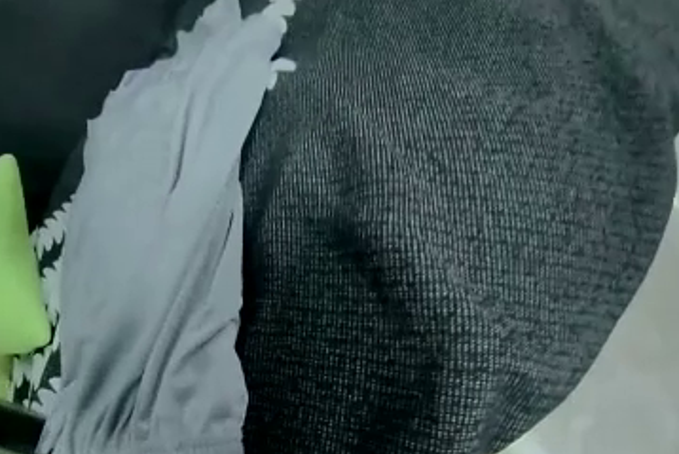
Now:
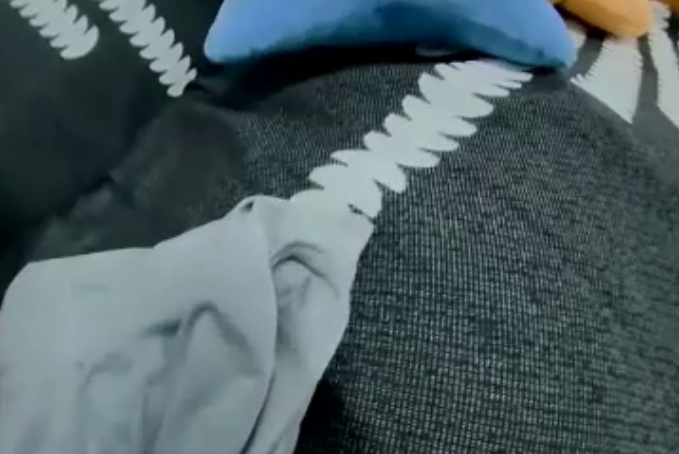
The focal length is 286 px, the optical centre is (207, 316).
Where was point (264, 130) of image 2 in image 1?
out of view
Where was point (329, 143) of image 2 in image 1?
out of view
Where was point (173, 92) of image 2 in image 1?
out of view
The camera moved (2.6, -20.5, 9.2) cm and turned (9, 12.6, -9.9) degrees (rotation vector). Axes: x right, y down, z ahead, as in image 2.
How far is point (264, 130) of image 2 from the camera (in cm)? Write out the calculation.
Match in image 1: out of view, so can't triangulate
Depth by eye: about 17.9 cm
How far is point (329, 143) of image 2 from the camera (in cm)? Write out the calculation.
Match in image 1: out of view, so can't triangulate
Depth by eye: about 14.6 cm
